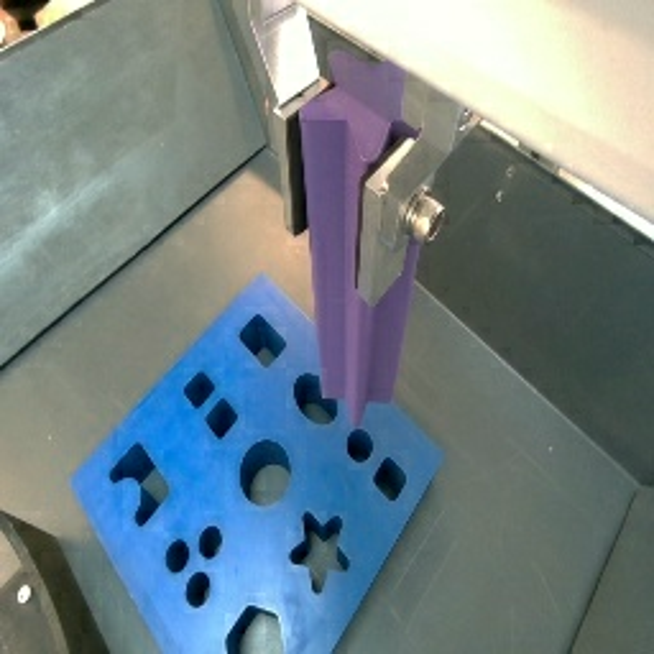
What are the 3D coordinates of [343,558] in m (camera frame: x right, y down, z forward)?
(0.019, 0.139, 0.317)

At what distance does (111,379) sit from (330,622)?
0.29 meters

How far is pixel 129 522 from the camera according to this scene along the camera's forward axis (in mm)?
318

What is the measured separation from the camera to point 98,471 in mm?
335

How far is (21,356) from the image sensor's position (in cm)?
44.0

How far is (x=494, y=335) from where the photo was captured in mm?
419

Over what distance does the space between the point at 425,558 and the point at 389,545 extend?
0.06 metres

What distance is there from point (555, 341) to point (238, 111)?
44.3 cm

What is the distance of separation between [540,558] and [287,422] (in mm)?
239

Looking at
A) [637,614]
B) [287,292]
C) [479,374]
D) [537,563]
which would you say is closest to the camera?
[637,614]

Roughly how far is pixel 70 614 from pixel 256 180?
413mm

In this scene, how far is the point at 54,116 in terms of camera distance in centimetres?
44.3

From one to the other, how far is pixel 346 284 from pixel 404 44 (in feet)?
0.29

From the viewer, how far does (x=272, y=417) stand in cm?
35.3

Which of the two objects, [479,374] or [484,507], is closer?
[484,507]

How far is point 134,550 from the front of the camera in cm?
30.9

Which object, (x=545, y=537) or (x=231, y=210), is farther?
(x=231, y=210)

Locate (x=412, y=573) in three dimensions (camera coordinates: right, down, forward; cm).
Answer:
(8.0, 16.0, 34.2)

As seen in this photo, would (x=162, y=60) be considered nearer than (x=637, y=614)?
No

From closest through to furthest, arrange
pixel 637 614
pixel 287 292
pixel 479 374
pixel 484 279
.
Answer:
pixel 637 614, pixel 484 279, pixel 479 374, pixel 287 292

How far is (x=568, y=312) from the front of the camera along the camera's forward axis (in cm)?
33.9

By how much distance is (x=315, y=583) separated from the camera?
330 mm

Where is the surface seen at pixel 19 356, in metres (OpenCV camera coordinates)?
(-0.335, 0.025, 0.440)
